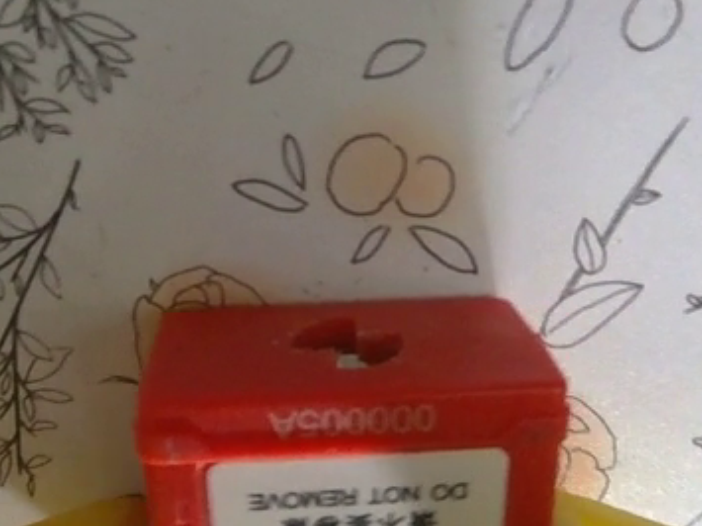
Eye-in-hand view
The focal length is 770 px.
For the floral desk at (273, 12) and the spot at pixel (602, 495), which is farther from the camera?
The spot at pixel (602, 495) sits farther back.
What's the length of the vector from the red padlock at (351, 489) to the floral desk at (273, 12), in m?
0.05 metres
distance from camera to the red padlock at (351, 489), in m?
It's roughly 0.07 metres from the lens.
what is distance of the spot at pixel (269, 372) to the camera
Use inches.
3 inches, roughly.
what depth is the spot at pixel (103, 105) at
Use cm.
I'd say 7 centimetres.
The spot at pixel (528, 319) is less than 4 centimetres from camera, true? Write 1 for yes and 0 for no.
0
